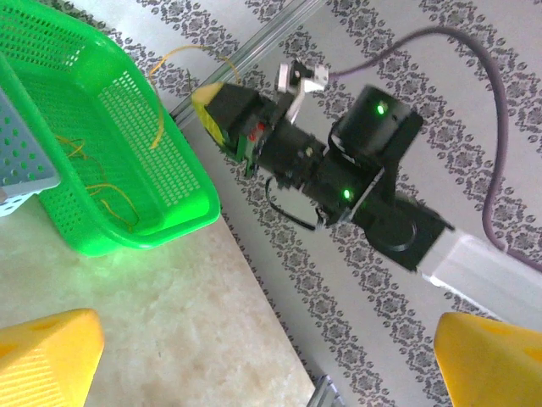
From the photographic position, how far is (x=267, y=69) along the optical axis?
79.8cm

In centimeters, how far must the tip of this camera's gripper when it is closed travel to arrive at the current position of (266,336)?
58.1

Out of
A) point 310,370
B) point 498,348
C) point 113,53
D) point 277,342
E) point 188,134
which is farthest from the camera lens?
point 188,134

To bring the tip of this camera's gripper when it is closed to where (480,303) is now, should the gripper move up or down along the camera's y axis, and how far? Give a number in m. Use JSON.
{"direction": "down", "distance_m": 0.056}

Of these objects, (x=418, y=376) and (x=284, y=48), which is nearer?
(x=418, y=376)

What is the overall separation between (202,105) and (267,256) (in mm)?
516

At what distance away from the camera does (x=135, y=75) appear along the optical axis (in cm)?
57.5

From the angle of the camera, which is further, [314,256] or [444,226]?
[314,256]

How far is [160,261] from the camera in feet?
1.68

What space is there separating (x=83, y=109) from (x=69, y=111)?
3.3cm

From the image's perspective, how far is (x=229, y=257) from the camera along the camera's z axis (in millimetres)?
685

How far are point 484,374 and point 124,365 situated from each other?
1.279 ft

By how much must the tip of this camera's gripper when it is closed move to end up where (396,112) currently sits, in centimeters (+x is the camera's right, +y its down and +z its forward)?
(11.9, -12.0, 20.9)

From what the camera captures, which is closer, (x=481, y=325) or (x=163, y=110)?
(x=481, y=325)

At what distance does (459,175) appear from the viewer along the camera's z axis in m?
0.64

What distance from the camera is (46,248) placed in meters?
0.37

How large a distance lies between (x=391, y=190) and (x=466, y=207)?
1.365 feet

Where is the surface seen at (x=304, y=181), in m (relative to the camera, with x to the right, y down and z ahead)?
(0.039, -0.025, 0.336)

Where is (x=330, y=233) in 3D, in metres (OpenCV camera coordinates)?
(0.144, 0.060, 0.738)

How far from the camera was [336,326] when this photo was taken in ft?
2.40

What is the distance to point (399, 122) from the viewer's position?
0.31m

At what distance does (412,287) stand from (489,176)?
0.26 metres

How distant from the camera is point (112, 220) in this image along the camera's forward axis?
1.548 ft

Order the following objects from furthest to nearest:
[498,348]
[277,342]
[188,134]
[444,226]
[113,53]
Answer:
[188,134] → [277,342] → [113,53] → [444,226] → [498,348]

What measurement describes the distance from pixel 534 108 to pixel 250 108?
1.837 feet

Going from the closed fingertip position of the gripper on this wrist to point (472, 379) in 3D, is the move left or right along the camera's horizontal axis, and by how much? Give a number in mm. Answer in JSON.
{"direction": "right", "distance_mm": 49}

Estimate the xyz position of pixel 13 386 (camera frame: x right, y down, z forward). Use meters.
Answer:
(-0.049, 0.035, 0.064)
